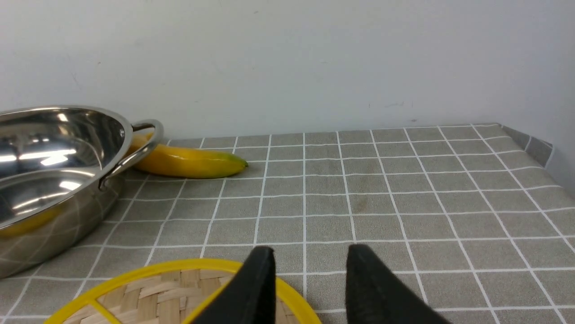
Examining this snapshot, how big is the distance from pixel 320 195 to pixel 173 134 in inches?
10.48

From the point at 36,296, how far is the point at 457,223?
0.381m

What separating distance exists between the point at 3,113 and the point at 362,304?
552 mm

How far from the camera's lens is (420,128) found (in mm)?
580

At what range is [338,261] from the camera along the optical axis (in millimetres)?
357

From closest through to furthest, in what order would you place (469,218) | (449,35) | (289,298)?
(289,298), (469,218), (449,35)

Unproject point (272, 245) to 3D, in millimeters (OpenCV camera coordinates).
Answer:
(-22, 71, 380)

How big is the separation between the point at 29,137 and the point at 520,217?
56.4cm

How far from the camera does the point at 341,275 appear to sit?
0.342 m

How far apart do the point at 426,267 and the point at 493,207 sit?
121mm

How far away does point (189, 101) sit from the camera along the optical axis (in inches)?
22.39

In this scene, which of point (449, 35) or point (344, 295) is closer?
point (344, 295)

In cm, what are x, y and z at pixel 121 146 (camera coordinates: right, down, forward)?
(-18.9, -2.5, 44.4)

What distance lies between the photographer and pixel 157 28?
0.513 meters

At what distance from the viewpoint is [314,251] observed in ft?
1.213

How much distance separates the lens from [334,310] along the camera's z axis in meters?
0.313

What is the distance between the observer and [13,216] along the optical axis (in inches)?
17.74

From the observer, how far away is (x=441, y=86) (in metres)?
0.554

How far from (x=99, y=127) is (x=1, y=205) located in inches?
5.35

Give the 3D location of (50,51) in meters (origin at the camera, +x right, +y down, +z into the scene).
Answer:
(-0.319, -0.153, 0.532)

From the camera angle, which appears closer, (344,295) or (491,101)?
(344,295)

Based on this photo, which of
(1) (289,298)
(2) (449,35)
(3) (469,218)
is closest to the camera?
(1) (289,298)

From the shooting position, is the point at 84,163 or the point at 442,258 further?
the point at 84,163
